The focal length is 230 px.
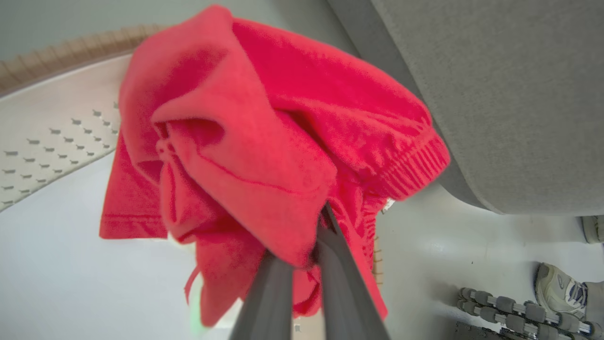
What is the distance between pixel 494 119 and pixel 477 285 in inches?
15.12

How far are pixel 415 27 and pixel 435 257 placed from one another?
368 millimetres

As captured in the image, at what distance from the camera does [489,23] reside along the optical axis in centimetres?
18.1

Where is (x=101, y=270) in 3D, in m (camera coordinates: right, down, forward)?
(-0.161, 0.072, 0.177)

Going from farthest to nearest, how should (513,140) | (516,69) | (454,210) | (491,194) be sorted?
(454,210) → (491,194) → (513,140) → (516,69)

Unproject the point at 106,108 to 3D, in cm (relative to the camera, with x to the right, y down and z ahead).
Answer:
(-13.2, -4.9, 15.0)

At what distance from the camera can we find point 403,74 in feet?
0.852

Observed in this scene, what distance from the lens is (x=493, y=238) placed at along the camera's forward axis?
1.621ft

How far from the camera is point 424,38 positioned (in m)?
0.222

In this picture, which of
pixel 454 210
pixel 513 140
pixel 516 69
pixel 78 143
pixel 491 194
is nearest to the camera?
pixel 78 143

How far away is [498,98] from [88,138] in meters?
0.350

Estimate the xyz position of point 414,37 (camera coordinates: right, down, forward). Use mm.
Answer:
(112, -145, 227)

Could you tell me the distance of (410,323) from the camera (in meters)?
0.361

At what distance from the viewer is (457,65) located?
0.708ft

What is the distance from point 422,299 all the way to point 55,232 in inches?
18.59

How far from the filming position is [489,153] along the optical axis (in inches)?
9.73

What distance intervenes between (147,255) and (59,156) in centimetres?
10.0

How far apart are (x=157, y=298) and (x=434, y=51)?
0.347m

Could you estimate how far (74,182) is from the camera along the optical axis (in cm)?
17.7

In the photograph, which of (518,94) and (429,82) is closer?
(518,94)

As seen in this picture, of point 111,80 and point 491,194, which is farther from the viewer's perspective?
point 491,194

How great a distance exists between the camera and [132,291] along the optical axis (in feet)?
0.613

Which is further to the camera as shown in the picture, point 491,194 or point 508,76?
point 491,194
